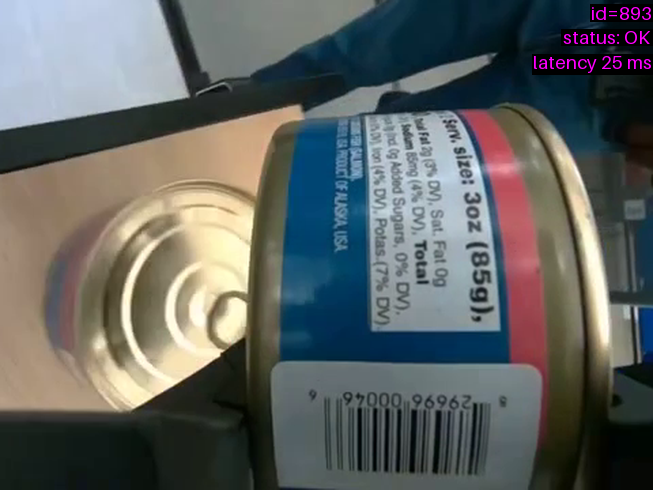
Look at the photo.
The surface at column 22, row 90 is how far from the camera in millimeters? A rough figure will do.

281

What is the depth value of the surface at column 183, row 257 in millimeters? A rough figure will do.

144

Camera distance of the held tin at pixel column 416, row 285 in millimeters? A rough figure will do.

63

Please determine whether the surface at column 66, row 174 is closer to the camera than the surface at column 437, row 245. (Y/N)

N

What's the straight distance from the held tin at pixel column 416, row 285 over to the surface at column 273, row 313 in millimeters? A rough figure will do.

21

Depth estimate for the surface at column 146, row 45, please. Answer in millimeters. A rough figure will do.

338

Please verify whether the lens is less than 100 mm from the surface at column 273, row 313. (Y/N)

Y

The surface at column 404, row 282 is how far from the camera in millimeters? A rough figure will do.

63

